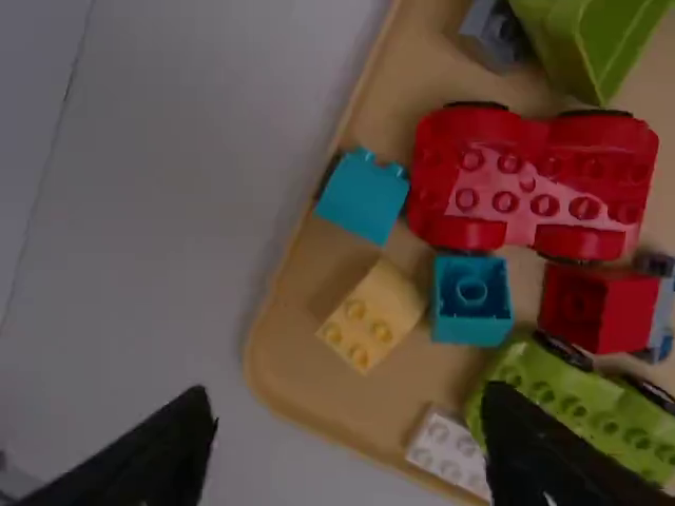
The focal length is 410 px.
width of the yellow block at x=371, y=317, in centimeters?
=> 3.3
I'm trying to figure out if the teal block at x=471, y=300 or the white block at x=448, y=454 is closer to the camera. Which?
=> teal block
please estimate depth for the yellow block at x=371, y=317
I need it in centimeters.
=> 19.4
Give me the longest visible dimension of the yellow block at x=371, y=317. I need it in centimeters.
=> 4.9
